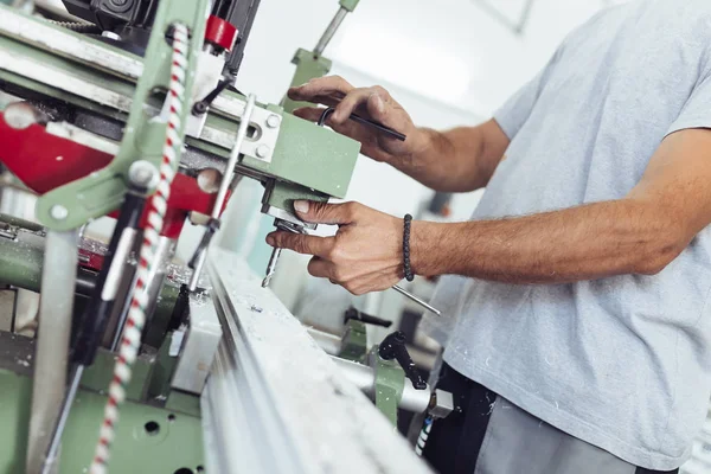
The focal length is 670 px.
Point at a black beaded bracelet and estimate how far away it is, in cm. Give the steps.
Pixel: (407, 248)
Opposite edges: (407, 215), (408, 280)
Apparent size = sqrt((408 - 407)^2 + (280 - 215)^2) = 65 px
Actual size ≈ 6.8 cm
Depth = focal length * actual size / apparent size = 670 * 6.8 / 65 = 70.1 cm
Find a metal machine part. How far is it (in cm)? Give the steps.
Pixel: (221, 194)
Opposite edges: (190, 289), (254, 95)
Apparent size = sqrt((254 - 190)^2 + (289 - 95)^2) = 204 px
Actual size ≈ 16.9 cm
Depth = focal length * actual size / apparent size = 670 * 16.9 / 204 = 55.5 cm
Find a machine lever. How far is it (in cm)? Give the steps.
Pixel: (401, 357)
Opposite edges: (386, 337), (423, 389)
Apparent size = sqrt((423 - 386)^2 + (389 - 337)^2) = 64 px
Actual size ≈ 7.1 cm
Depth = focal length * actual size / apparent size = 670 * 7.1 / 64 = 74.3 cm
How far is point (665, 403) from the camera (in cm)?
70.0
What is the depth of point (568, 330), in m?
0.740
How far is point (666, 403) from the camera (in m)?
0.700
